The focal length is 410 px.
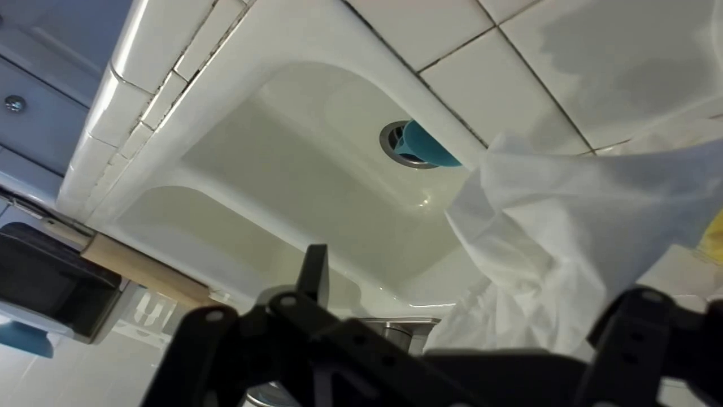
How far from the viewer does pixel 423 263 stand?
2.338ft

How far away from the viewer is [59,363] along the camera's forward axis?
3.425ft

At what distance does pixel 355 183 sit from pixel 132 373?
2.955 feet

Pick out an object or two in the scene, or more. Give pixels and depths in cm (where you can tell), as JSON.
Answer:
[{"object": "drain", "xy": [390, 138]}, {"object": "crumpled white tissue", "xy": [548, 238], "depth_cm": 15.7}]

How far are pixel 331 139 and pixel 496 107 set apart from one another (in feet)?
1.497

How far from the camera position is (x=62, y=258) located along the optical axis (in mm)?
844

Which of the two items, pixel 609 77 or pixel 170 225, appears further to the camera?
pixel 170 225

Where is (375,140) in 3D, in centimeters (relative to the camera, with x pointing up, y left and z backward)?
(10.9, -1.8, -68.3)

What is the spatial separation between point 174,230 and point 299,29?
72.7 centimetres

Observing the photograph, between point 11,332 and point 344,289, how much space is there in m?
0.680

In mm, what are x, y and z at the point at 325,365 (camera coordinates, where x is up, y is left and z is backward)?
(-36, 9, -93)

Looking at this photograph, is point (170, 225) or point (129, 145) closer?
point (129, 145)

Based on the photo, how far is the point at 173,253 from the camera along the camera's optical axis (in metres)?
0.872

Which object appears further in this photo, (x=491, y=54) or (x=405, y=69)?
(x=405, y=69)

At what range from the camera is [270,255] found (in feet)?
3.221

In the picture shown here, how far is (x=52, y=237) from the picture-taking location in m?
0.823

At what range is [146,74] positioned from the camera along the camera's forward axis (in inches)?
13.72

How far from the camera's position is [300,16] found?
247 millimetres
